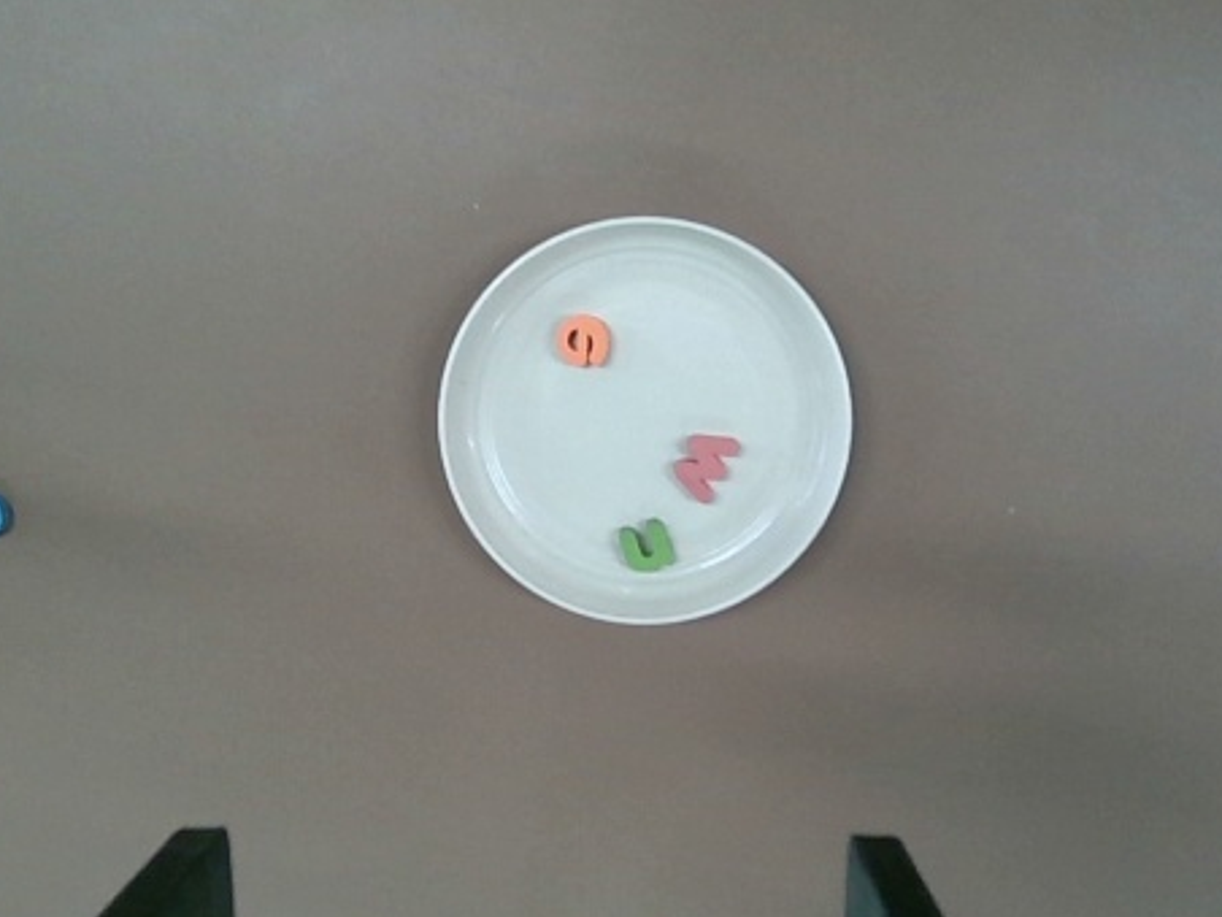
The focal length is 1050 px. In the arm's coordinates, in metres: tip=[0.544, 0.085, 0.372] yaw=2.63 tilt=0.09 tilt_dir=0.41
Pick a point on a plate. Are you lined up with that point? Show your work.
Plate: pixel (566, 444)
Spot straight below the gripper: (629, 459)
Offset right in the image ≈ -0.032 m
Offset up in the image ≈ 0.007 m
Image right, in the arm's axes = (cos(yaw), sin(yaw)) = (cos(2.63), sin(2.63)) = (-0.872, 0.490)
Image up, in the arm's axes = (-sin(yaw), cos(yaw)) = (-0.490, -0.872)
Move = offset right × image right + offset up × image up = -0.032 × (-0.872, 0.490) + 0.007 × (-0.490, -0.872) = (0.024, -0.022) m
Target = tip + move = (0.544, 0.085) + (0.024, -0.022) = (0.568, 0.063) m
Distance to move = √(0.024² + (-0.022)²) = 0.033 m
Lined up (within 0.02 m)? 0.033 ≥ 0.02, so no
